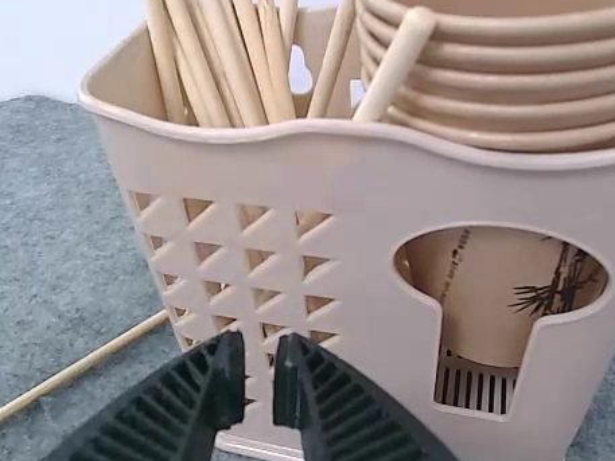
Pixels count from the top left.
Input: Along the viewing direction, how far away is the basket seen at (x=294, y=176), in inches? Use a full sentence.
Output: The range from the camera to the basket seen at (x=294, y=176) is 5.7in.
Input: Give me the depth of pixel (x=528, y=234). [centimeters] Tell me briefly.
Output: The camera is separated from pixel (x=528, y=234) by 14.8cm.
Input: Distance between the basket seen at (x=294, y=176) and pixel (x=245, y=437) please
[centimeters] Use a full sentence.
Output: The estimated distance from pixel (x=245, y=437) to the basket seen at (x=294, y=176) is 14.6cm.
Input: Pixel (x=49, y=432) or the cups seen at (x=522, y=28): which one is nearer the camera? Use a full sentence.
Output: Looking at pixel (x=49, y=432) and the cups seen at (x=522, y=28), the camera sits closer to the cups seen at (x=522, y=28).
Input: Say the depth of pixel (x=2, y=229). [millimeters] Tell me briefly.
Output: Pixel (x=2, y=229) appears at a camera distance of 373mm.
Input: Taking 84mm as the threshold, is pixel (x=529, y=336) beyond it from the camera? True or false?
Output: true
